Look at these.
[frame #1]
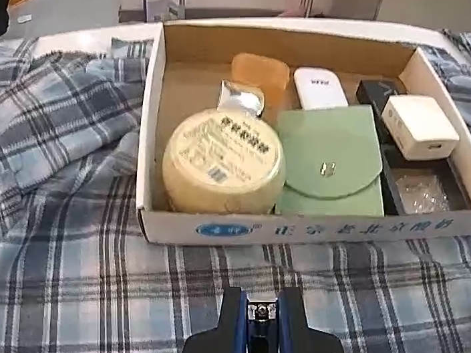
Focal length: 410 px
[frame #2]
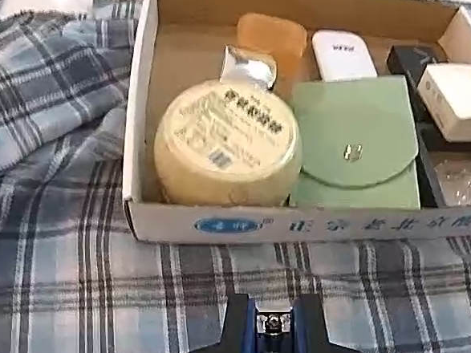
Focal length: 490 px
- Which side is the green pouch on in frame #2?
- Right.
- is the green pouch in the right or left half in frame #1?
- Right.
